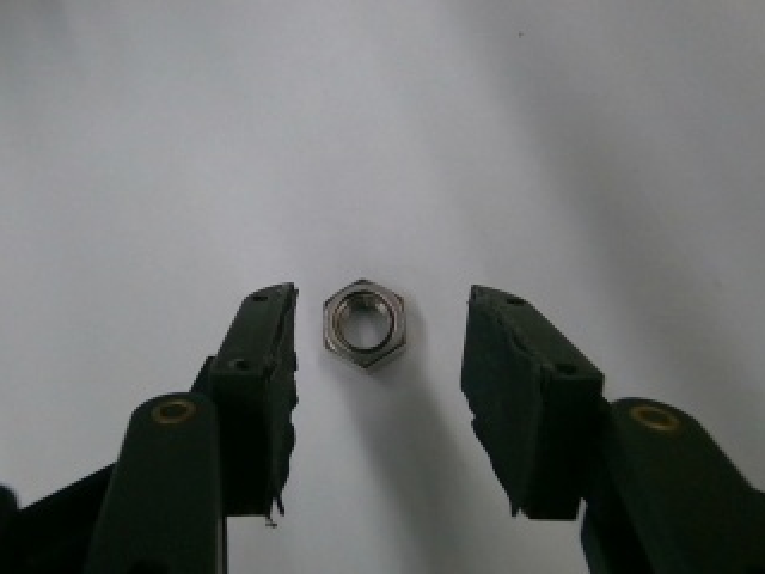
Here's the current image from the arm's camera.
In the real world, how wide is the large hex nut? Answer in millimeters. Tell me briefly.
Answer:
Somewhere near 20 mm.
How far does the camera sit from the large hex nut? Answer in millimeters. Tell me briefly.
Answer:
The large hex nut sits about 133 mm away.
